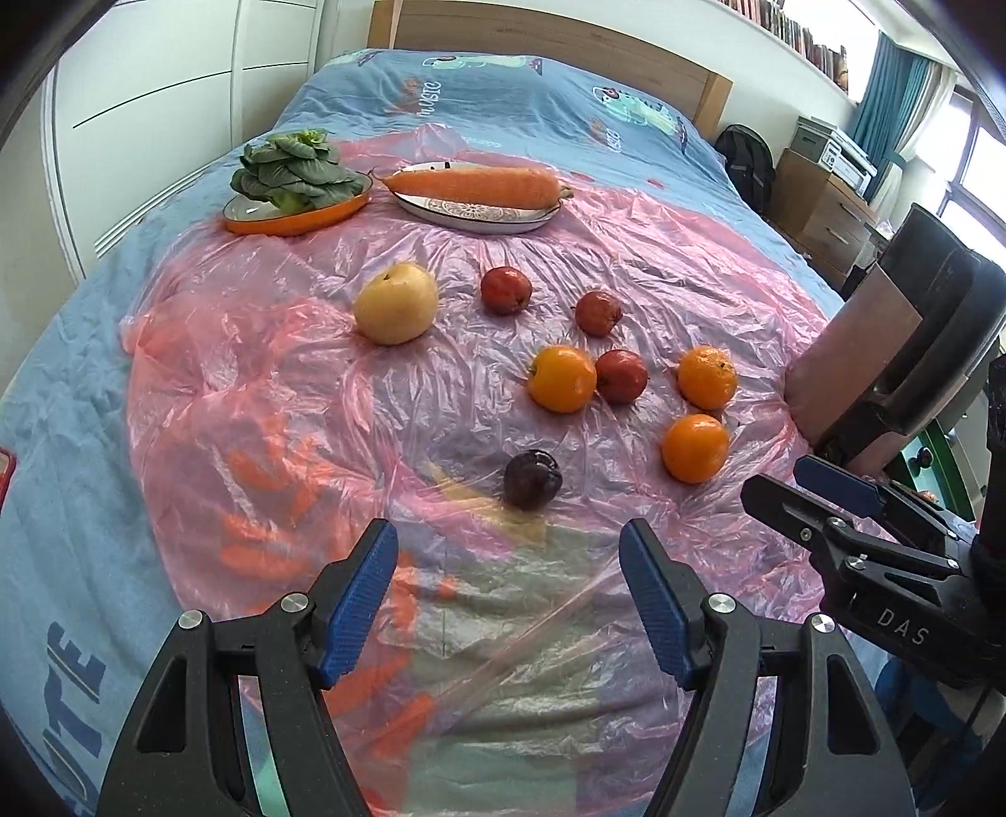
Which is the closer of the two, the fruit at pixel (x=396, y=307) or the carrot at pixel (x=525, y=188)?
Answer:
the fruit
which is nearer, the orange at pixel (x=564, y=376) or the pink plastic sheet at pixel (x=508, y=682)
Answer:
the pink plastic sheet
Give an estimate of the distance between the fruit at pixel (x=396, y=307) and the carrot at pixel (x=525, y=188).
Answer:
approx. 9.8 inches
Is the orange at pixel (x=564, y=376) small enough across to fit a 0.8 inches opening? True or false?
Answer:
false
Checking: how far is the pink plastic sheet at pixel (x=508, y=682) from the orange at pixel (x=564, y=376)?
Answer:
approx. 5.9 inches
